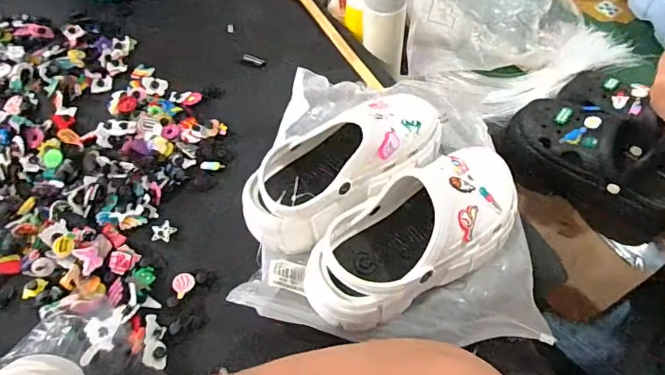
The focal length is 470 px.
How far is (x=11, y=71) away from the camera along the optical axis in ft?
2.208

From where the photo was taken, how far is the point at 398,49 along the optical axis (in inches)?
29.29

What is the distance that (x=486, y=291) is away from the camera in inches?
19.75

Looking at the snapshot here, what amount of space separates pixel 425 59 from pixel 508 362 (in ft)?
1.751

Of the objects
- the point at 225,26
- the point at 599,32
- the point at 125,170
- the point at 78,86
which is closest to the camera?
the point at 125,170

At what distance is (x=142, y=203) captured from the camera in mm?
553

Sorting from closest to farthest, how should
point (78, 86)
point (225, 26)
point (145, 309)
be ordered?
point (145, 309)
point (78, 86)
point (225, 26)

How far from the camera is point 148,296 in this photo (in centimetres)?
49.1

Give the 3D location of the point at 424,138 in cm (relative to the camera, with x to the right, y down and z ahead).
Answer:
(10.7, -5.7, 54.4)

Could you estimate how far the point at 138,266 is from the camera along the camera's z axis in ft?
1.671

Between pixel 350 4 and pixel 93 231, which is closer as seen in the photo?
pixel 93 231

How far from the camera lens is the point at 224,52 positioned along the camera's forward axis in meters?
0.729

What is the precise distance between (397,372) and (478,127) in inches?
15.82

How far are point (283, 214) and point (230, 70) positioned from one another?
339 millimetres

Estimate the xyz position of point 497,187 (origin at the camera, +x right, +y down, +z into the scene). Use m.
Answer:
(0.176, 0.000, 0.499)

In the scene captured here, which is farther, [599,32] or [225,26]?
[599,32]

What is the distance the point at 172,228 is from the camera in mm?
545

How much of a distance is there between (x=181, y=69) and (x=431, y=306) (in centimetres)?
49.8

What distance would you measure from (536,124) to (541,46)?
25.9cm

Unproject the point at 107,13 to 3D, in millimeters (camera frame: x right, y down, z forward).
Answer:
(-360, -279, 749)

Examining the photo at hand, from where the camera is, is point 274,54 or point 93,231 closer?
point 93,231

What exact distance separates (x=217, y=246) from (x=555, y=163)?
0.499 meters

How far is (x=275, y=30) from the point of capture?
0.753 meters
